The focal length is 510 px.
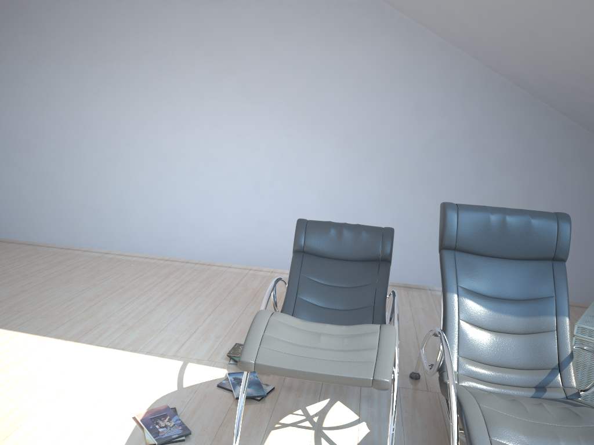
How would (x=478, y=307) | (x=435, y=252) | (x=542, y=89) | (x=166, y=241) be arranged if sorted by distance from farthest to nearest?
(x=166, y=241) > (x=435, y=252) > (x=542, y=89) > (x=478, y=307)

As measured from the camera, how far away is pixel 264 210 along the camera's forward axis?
18.7 ft

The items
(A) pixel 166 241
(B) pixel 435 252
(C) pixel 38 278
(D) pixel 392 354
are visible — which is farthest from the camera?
(A) pixel 166 241

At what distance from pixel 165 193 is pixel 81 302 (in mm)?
1747

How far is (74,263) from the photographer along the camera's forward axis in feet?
18.3

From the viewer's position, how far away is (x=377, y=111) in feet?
17.5

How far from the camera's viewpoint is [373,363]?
215 centimetres

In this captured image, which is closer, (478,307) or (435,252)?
(478,307)

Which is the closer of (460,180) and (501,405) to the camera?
(501,405)

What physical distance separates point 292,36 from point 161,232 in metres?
2.61

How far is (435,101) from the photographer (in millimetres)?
5240

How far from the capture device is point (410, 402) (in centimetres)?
321

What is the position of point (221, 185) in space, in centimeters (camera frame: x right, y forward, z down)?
(-84, 573, -41)

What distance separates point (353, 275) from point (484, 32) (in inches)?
88.3

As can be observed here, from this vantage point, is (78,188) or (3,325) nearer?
(3,325)

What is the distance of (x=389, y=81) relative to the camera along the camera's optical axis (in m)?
5.27

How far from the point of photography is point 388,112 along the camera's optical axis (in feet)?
17.5

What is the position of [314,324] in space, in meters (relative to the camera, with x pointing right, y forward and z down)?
(0.08, 2.55, 0.51)

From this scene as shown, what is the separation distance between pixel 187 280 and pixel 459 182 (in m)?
2.99

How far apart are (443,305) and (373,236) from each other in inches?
37.7

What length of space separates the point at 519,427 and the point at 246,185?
4093mm

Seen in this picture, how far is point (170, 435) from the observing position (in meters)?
2.66

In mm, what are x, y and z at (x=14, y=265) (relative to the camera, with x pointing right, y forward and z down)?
(-2945, 5356, 450)
